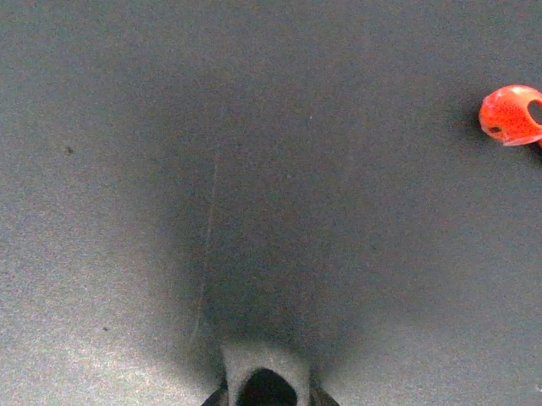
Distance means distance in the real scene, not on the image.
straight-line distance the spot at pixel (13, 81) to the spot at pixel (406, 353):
13.4 centimeters
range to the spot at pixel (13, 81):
9.3 centimeters
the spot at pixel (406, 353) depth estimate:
11.0 centimeters
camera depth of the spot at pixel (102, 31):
9.3 centimeters
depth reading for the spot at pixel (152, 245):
10.1 centimeters
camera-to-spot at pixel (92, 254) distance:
10.1 centimeters
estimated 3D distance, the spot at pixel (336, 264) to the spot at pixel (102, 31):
8.9 centimeters
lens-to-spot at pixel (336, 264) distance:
10.6 centimeters
